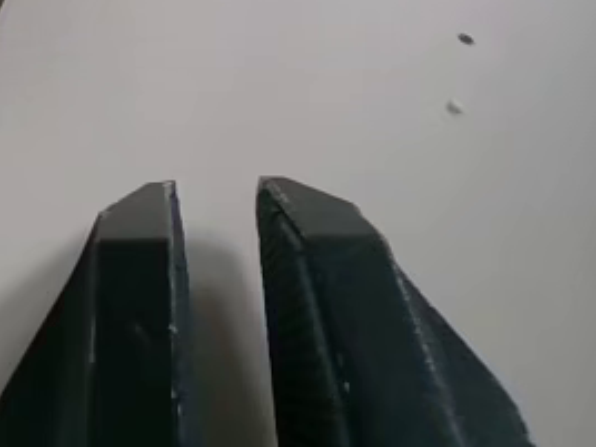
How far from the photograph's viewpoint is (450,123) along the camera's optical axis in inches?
5.19

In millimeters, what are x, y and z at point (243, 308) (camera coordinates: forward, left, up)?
(106, 7, -10)

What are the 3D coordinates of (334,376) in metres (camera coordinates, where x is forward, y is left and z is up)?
(0.070, -0.002, -0.012)

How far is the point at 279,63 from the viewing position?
130 mm

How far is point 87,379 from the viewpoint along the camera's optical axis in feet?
0.22

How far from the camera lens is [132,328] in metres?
0.07

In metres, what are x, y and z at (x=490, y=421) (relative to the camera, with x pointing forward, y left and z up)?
(0.071, -0.014, -0.015)

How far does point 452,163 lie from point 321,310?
2.27 inches

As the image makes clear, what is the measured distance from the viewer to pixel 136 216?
88mm

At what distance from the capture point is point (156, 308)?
73 mm

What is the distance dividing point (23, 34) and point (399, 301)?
0.240 feet

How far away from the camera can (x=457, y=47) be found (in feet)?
0.46

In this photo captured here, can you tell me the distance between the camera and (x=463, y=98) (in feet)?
0.44

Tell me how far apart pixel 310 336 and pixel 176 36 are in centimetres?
6.7

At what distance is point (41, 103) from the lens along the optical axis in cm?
11.5

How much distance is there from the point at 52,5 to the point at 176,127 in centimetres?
2.9
